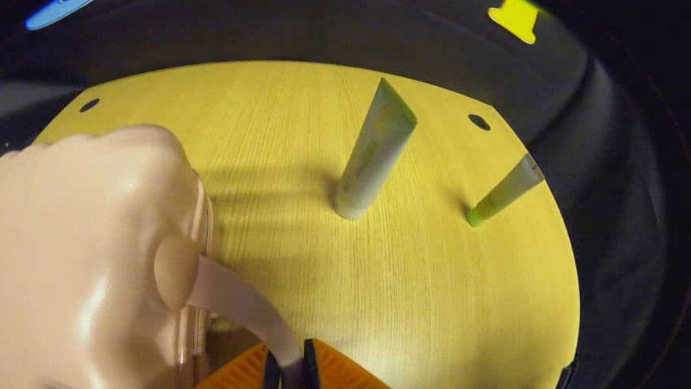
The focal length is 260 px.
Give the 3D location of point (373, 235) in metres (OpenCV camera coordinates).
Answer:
(0.029, 0.045, 0.248)

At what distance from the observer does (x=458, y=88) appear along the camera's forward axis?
536mm

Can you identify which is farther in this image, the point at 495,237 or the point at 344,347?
the point at 495,237

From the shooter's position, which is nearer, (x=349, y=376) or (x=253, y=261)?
(x=349, y=376)

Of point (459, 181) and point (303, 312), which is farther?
point (459, 181)

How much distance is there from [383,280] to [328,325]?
7.0cm

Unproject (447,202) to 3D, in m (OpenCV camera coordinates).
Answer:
(0.132, 0.007, 0.304)

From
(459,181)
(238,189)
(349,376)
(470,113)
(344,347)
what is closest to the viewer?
(349,376)

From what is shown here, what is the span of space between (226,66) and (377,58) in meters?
0.311

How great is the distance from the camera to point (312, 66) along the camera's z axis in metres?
0.448

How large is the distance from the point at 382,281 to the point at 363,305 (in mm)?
33

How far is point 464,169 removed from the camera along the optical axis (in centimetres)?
35.5

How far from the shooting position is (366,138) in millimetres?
178

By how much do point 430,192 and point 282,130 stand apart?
20.7cm

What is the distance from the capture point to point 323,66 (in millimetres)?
456

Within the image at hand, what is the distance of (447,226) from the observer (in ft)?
0.922

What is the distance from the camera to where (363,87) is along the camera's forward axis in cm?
42.7

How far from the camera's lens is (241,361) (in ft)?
0.278

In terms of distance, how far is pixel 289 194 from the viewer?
0.832 feet

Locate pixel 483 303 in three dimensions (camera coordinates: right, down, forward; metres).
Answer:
(0.169, 0.129, 0.233)

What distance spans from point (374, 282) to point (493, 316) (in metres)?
0.168

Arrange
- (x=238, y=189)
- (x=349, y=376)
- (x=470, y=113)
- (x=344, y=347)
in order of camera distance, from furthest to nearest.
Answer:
(x=470, y=113), (x=238, y=189), (x=344, y=347), (x=349, y=376)

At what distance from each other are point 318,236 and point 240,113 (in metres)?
0.233
